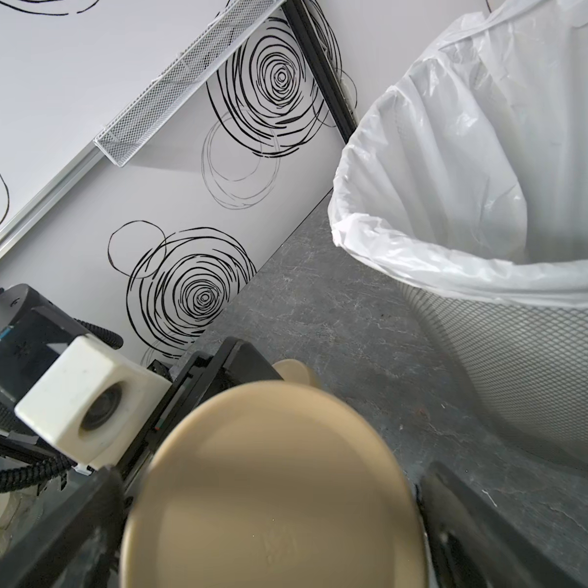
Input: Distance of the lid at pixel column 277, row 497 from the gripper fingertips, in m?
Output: roughly 0.004 m
